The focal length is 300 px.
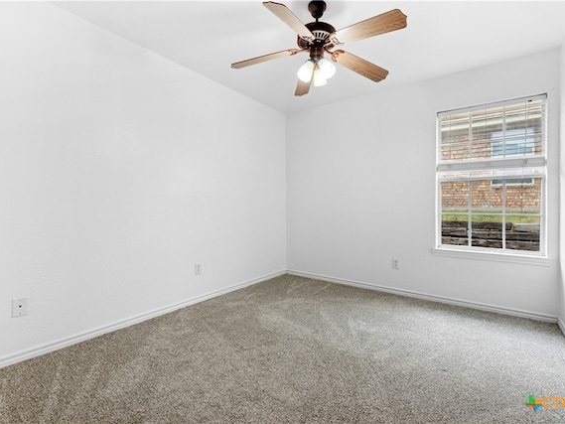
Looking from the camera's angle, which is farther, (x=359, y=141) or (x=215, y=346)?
(x=359, y=141)

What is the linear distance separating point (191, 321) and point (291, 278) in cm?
174

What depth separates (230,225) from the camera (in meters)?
3.62

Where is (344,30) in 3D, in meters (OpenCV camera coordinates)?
(0.38, -1.10, 1.78)

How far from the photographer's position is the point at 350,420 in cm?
145

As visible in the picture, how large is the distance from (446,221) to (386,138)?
1.17 m

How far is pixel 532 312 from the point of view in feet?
8.72

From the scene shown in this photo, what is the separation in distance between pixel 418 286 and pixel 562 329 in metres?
1.22

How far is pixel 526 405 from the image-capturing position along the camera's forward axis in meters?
1.53

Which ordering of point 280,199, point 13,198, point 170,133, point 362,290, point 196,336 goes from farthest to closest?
point 280,199 → point 362,290 → point 170,133 → point 196,336 → point 13,198

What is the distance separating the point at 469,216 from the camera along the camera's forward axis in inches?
121

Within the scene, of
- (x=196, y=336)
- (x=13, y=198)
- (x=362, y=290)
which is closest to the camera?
(x=13, y=198)

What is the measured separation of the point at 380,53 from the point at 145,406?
3.16 metres

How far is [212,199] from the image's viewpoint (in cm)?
340

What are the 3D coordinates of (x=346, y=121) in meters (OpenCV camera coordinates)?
(0.83, -1.18, 3.82)

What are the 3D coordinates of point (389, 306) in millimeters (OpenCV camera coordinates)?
(1125, 987, 3054)

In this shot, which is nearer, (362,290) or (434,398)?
(434,398)

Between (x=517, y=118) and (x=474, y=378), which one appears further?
(x=517, y=118)

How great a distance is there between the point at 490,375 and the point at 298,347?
1.24 m

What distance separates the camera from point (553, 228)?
8.40 feet

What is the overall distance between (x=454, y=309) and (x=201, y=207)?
2.85 m

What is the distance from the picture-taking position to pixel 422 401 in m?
1.58

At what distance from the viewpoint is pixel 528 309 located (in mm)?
2679
